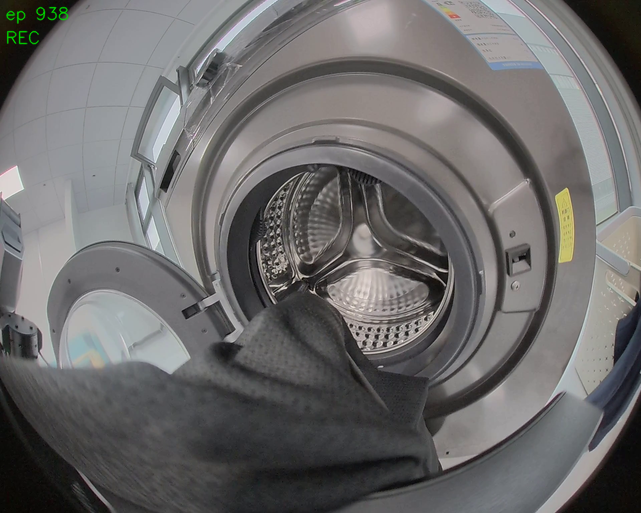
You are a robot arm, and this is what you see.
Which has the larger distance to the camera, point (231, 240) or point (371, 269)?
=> point (371, 269)
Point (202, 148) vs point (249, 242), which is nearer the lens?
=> point (202, 148)
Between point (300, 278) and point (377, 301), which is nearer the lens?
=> point (377, 301)
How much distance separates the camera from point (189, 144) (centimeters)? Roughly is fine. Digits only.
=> 19
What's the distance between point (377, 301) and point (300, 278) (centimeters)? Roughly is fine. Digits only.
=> 25
